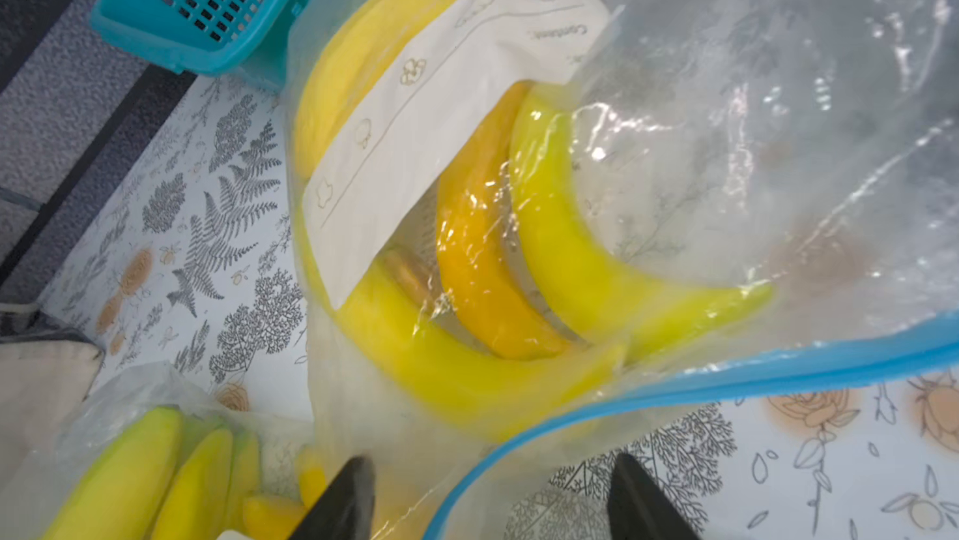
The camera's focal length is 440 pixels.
<question>distance from camera to the white label seen at 518,29 in inches?</question>
<answer>5.9 inches</answer>
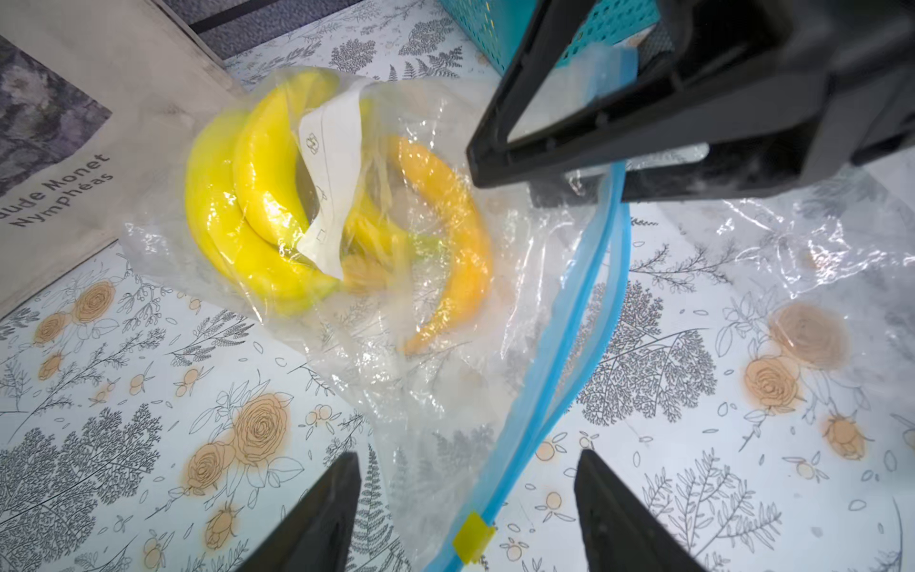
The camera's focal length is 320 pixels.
<question>distance from camera to the white paper label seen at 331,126 in inches?</question>
<answer>7.0 inches</answer>
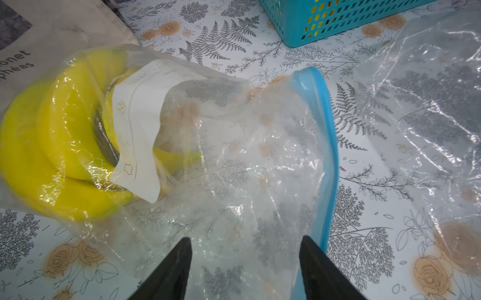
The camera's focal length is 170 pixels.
<question>distance from camera to the banana seen at 74,98 in inches?</question>
<answer>6.1 inches</answer>
